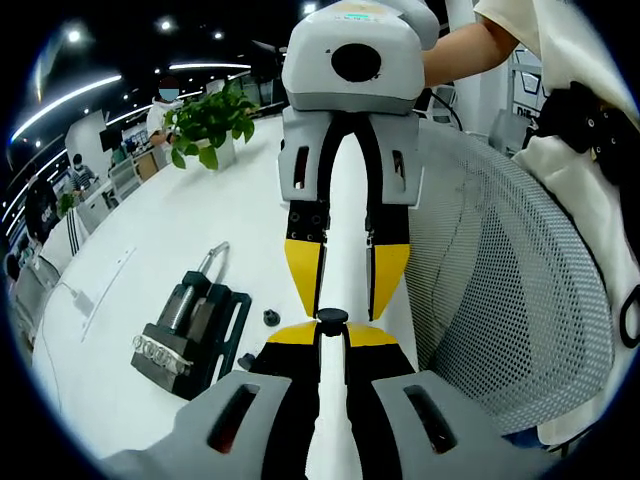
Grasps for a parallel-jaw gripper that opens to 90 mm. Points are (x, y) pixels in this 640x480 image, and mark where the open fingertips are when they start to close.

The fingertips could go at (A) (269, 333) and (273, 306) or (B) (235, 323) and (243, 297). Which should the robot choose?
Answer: A

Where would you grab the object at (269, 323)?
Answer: [[269, 333], [272, 306]]

